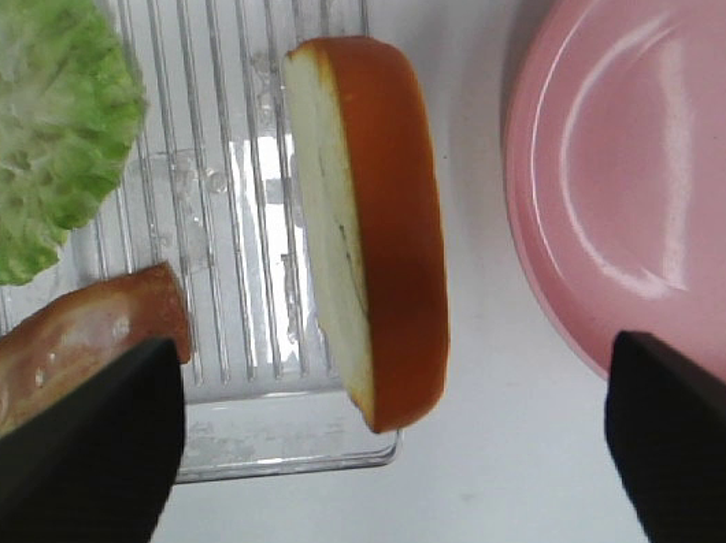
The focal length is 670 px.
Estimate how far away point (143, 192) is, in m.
0.273
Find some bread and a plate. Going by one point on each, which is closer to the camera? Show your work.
Bread: at (358, 112), depth: about 14.0 cm
Plate: at (671, 125), depth: about 27.4 cm
Depths: 14.0 < 27.4
Closer: bread
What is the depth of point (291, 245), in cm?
27.8
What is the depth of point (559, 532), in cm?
30.1
